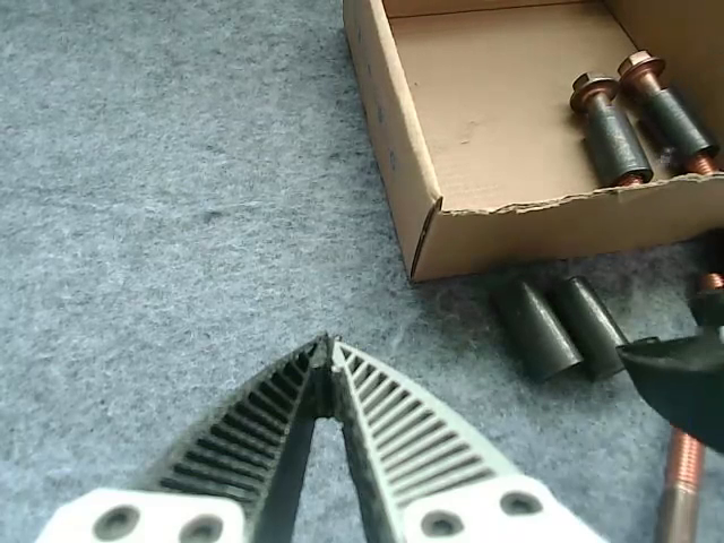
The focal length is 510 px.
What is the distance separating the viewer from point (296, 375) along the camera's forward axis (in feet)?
0.378

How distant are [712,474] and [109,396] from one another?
0.663 ft

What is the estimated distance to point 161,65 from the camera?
0.246 meters

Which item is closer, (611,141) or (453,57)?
(611,141)

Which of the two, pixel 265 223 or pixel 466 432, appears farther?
pixel 265 223

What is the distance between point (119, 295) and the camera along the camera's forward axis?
19.0 centimetres

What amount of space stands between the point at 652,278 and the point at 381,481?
0.535 ft

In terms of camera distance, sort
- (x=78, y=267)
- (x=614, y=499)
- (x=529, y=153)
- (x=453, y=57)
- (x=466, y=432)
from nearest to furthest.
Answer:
(x=466, y=432)
(x=614, y=499)
(x=78, y=267)
(x=529, y=153)
(x=453, y=57)

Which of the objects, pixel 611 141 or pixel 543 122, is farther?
pixel 543 122

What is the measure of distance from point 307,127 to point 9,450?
166 millimetres

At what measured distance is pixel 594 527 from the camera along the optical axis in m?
0.159

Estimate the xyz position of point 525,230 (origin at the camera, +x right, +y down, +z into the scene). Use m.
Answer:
(0.054, -0.013, 0.169)

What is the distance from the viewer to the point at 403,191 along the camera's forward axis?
0.182 meters

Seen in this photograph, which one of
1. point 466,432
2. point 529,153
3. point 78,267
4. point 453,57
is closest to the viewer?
point 466,432

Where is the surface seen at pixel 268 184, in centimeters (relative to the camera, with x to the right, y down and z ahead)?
(-3.9, -3.6, 21.6)

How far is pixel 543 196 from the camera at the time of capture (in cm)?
21.5

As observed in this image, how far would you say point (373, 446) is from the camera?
92 millimetres

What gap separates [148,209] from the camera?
0.208 m

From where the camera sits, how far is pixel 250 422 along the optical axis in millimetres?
97

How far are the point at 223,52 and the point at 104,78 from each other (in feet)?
0.186

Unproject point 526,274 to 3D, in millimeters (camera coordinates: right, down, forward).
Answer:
(64, 1, 199)

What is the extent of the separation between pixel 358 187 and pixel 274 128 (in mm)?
49
